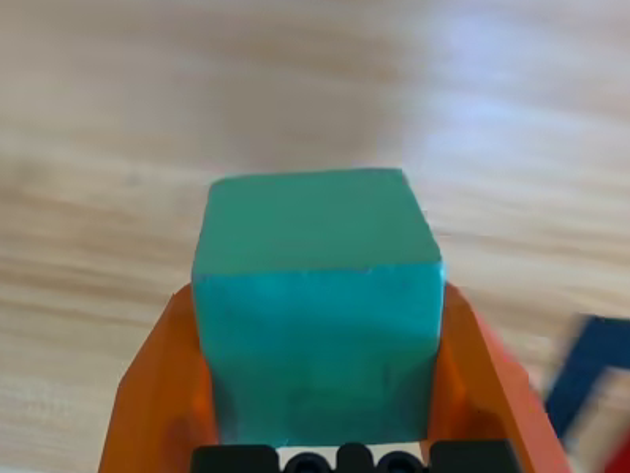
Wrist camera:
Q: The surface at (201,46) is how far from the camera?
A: The surface at (201,46) sits about 16 cm away.
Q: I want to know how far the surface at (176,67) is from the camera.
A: Estimated at 17 cm.
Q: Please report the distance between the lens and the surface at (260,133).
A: Estimated at 18 cm.
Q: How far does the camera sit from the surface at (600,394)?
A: Roughly 22 cm.
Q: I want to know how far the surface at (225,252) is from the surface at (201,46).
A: ~8 cm
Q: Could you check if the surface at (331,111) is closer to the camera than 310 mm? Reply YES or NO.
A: YES
